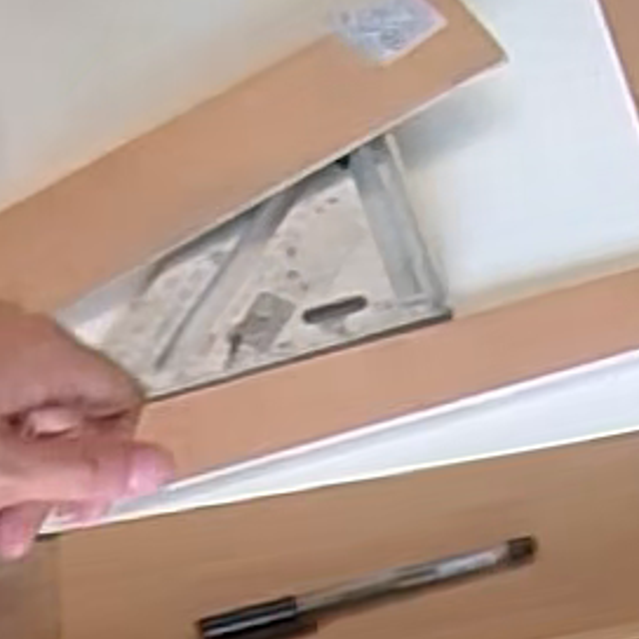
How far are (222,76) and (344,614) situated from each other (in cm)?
28.1

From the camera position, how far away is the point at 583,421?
2.063 feet

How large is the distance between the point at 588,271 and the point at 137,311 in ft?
0.704

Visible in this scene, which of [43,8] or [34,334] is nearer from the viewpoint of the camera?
[34,334]

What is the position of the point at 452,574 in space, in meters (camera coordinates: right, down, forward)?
(0.057, 0.107, 0.595)

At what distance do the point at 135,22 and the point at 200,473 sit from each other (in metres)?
0.273

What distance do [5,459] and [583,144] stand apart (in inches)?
13.94

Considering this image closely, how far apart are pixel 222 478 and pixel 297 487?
33 mm

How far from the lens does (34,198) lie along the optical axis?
2.236ft

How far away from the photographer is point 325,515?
61.1 centimetres

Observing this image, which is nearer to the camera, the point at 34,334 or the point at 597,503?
the point at 34,334

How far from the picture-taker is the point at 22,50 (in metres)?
0.745

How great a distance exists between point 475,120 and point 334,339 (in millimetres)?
147

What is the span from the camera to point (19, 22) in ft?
2.499

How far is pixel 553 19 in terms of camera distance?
2.394 ft

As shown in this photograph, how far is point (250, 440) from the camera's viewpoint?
61.9 cm

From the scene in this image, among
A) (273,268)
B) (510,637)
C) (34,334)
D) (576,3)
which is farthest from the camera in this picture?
(576,3)

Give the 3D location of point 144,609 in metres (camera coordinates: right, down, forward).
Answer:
(-0.071, 0.118, 0.594)

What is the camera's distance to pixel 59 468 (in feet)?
1.554

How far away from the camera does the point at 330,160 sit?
2.232 ft

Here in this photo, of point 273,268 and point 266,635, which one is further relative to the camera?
point 273,268

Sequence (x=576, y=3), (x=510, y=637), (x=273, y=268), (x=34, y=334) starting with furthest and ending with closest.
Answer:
(x=576, y=3), (x=273, y=268), (x=510, y=637), (x=34, y=334)

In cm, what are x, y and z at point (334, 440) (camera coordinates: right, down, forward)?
(0.7, 5.3, 62.3)
